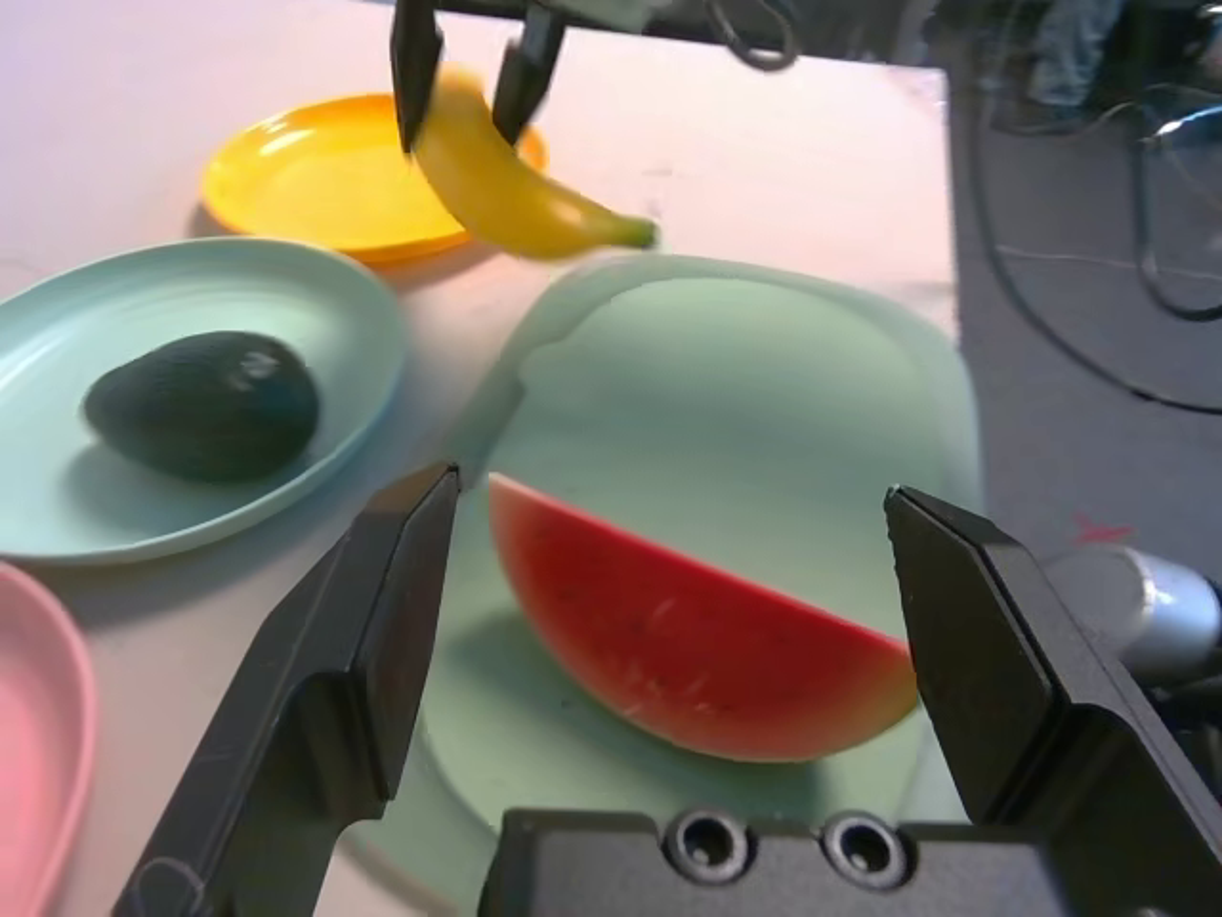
Query: After rotating this photo by 360 degrees, is the watermelon wedge to the left or right of the yellow banana? Format: JSON
Result: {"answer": "right"}
Query: Which has less clearance from the photo's bottom edge, the watermelon wedge or the yellow banana? Format: JSON
Result: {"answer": "the watermelon wedge"}
Query: If you subtract the horizontal image position of the yellow banana from that of the watermelon wedge, measured from the left edge, is the result positive? Format: JSON
Result: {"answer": "yes"}
Query: After a quarter turn clockwise of the image, which of the watermelon wedge or the yellow banana lies closer to the left edge? Format: JSON
Result: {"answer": "the watermelon wedge"}
Query: If the camera faces along -z, as in OpenGL, which would have the smaller z coordinate, the watermelon wedge or the yellow banana? Format: JSON
Result: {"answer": "the yellow banana"}
